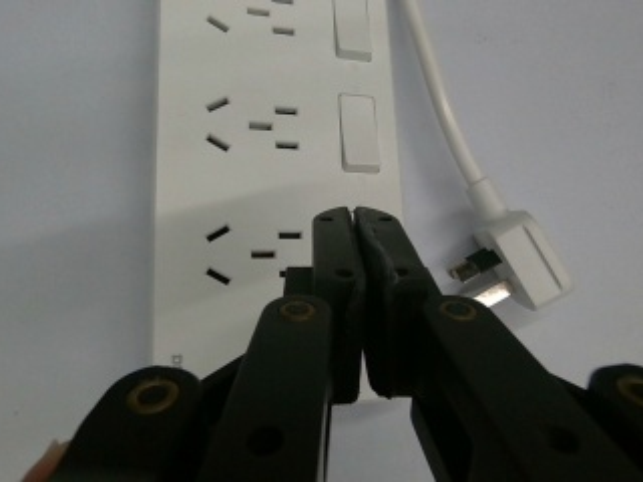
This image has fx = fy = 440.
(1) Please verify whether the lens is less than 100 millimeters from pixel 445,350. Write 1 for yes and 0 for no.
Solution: 1
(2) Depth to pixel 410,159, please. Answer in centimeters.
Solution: 18.9 centimeters
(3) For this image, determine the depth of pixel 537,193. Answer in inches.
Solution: 8.0 inches
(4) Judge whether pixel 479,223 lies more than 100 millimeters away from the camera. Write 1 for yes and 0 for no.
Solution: 1
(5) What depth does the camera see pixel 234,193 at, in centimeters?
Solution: 14.1 centimeters
